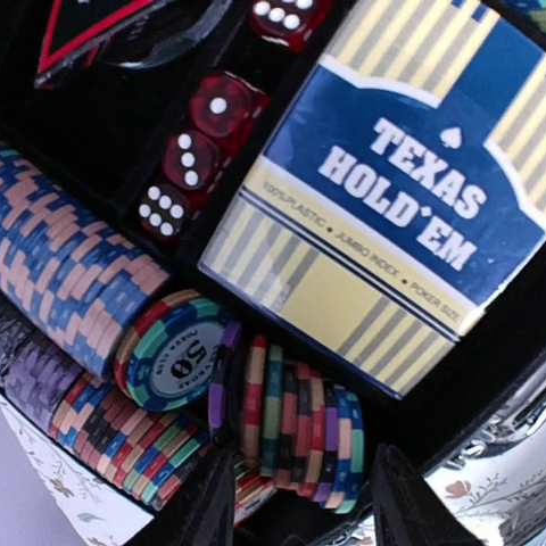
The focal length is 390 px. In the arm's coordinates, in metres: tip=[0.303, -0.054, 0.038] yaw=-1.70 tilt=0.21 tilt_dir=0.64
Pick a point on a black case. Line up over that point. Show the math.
Black case: at (96, 133)
Where the gripper would land: (305, 463)
Error right in the picture: about -0.064 m
Error up in the picture: about 0.087 m
Picture right, in the arm's axes = (cos(yaw), sin(yaw)) = (cos(-1.70), sin(-1.70)) = (-0.129, -0.992)
Picture up, in the arm's axes = (-sin(yaw), cos(yaw)) = (0.992, -0.129)
Move = error right * picture right + error up * picture up = -0.064 * (-0.129, -0.992) + 0.087 * (0.992, -0.129) = (0.095, 0.052) m
Goal = tip + move = (0.303, -0.054) + (0.095, 0.052) = (0.398, -0.002) m
Distance to move = sqrt(0.095^2 + 0.052^2) = 0.108 m
Already lined up (within 0.02 m)? 0.108 >= 0.02, so no
